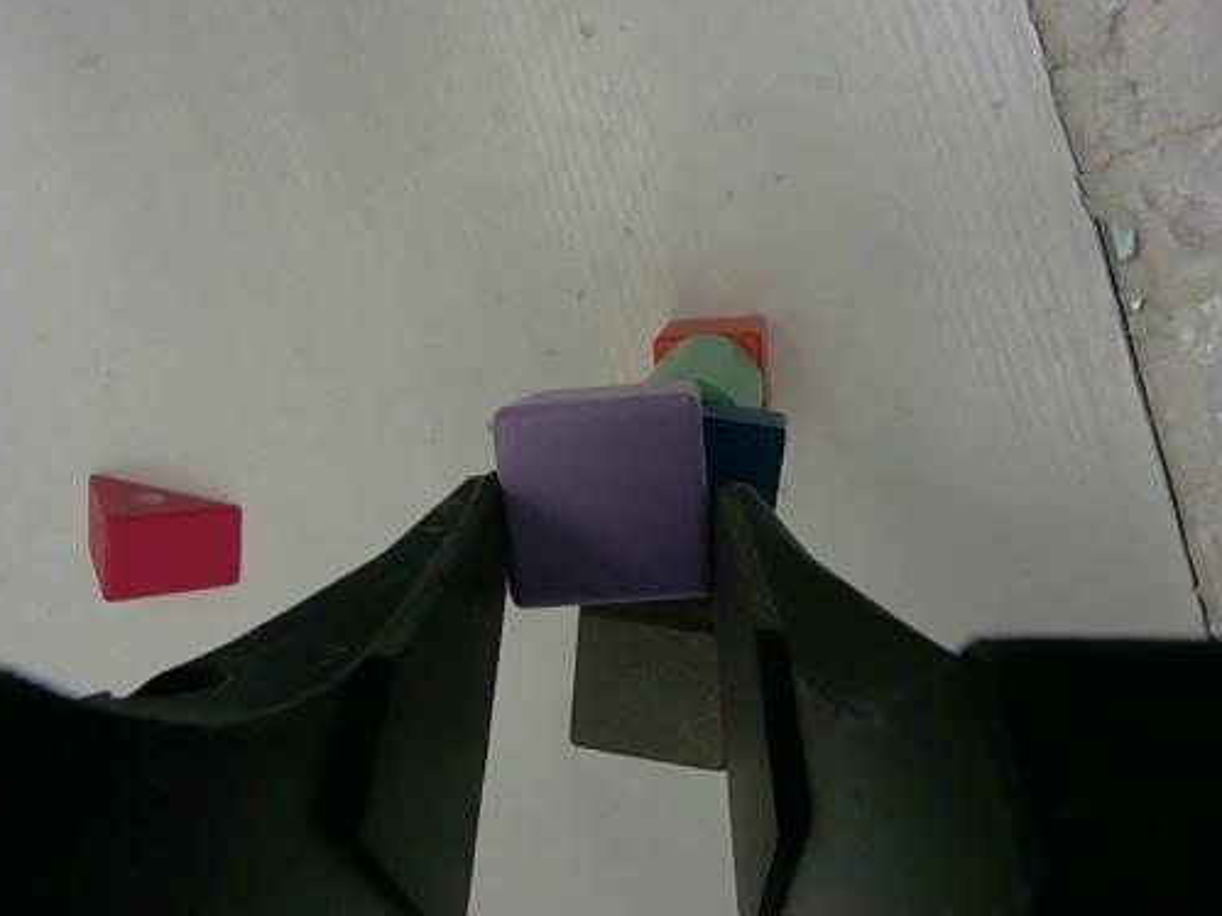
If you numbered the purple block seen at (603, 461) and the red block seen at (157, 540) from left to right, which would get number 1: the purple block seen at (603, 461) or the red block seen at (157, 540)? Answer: The red block.
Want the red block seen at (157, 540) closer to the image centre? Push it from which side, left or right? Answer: Left.
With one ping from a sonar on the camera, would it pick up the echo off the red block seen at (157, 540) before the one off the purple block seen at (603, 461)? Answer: No.
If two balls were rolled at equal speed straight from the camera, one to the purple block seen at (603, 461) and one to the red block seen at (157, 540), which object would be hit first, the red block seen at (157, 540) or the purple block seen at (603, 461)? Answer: The purple block.
